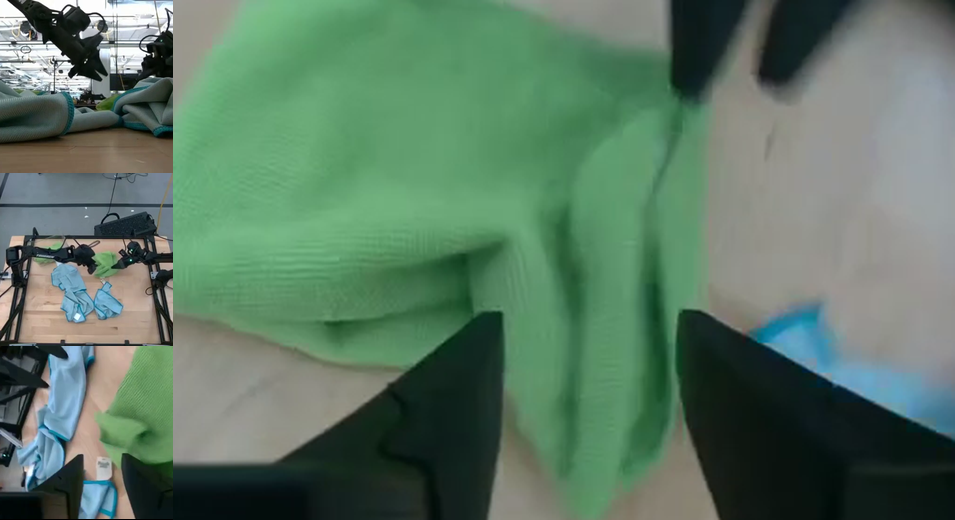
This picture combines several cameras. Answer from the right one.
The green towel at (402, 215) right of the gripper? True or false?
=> false
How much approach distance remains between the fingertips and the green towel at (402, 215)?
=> Around 8.0 centimetres to go.
